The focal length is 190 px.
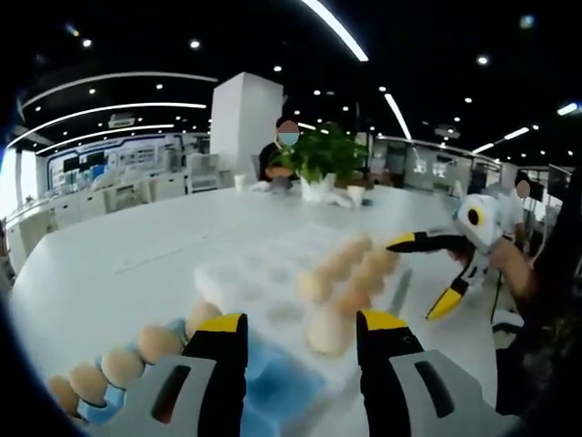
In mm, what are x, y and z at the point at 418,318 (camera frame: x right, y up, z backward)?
(167, -130, -204)

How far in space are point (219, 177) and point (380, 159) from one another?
4938 mm

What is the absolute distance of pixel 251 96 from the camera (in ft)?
9.257

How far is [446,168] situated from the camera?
4559mm

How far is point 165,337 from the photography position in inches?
4.39

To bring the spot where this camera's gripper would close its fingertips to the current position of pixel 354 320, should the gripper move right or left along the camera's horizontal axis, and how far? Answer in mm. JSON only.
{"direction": "right", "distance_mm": 59}

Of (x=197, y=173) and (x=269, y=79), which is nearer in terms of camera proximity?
(x=197, y=173)

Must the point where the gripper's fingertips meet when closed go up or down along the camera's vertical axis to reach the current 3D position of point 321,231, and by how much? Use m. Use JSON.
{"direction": "up", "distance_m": 0.033}

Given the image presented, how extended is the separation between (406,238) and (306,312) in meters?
0.177

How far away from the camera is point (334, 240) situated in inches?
14.51

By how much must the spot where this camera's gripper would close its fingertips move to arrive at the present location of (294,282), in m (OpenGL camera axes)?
(-0.002, -0.025, -0.113)

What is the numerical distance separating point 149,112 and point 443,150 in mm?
9131

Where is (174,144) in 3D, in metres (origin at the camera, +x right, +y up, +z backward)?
(-4.193, 2.675, -5.173)

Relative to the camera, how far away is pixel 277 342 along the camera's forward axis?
0.481 ft

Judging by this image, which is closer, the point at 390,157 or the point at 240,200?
the point at 240,200

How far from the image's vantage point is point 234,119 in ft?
9.376

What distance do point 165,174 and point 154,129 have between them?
4.501 metres

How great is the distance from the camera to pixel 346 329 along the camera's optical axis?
0.507ft

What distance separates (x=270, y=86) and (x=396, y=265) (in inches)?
154.91

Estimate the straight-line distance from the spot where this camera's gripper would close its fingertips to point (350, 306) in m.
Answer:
0.084

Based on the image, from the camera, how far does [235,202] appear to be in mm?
759

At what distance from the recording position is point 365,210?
730 millimetres

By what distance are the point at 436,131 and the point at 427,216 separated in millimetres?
5779

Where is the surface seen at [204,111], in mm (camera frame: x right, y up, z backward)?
(-2815, 3356, -4604)

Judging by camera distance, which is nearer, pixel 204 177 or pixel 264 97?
pixel 204 177

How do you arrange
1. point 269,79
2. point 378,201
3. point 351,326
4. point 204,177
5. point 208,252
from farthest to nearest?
point 269,79 → point 204,177 → point 378,201 → point 208,252 → point 351,326

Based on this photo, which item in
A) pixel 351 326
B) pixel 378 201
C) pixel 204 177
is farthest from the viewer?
pixel 204 177
